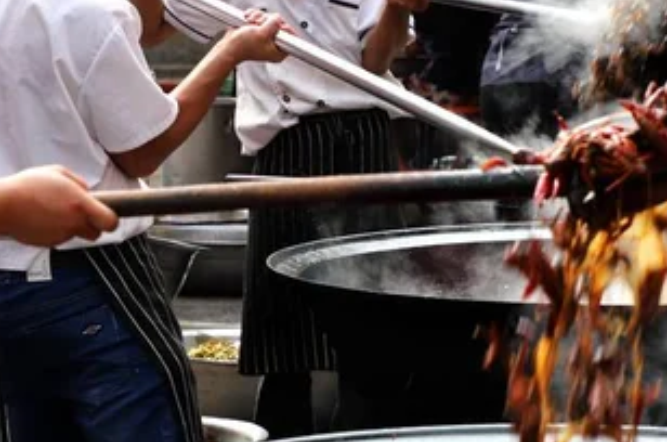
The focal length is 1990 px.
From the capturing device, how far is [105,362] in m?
4.25

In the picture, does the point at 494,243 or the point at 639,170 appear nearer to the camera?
the point at 639,170

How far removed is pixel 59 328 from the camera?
426 centimetres

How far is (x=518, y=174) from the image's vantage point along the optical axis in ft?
10.3

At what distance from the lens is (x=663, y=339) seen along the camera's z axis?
418 centimetres

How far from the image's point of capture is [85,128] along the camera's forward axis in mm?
4163

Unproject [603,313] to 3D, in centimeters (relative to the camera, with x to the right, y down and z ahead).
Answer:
(51, 18, 378)

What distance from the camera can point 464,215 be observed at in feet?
22.2

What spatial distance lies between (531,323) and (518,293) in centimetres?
125

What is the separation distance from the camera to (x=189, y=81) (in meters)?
4.37

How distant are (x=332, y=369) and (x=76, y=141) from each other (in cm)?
210

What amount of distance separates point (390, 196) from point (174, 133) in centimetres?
125

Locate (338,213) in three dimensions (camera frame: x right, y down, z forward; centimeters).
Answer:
(2, -3, 657)

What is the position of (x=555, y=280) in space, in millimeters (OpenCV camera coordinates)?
(352, 94, 3146)

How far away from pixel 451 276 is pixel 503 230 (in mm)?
192

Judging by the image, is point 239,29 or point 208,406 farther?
point 208,406

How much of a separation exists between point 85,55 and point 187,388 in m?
0.77

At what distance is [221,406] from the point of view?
672cm

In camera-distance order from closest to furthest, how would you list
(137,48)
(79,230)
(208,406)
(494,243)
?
1. (79,230)
2. (137,48)
3. (494,243)
4. (208,406)

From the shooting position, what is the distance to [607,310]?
390 cm

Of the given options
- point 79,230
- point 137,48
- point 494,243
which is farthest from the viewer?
point 494,243

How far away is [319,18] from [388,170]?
0.51 meters

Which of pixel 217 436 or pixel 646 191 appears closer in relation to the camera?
pixel 646 191
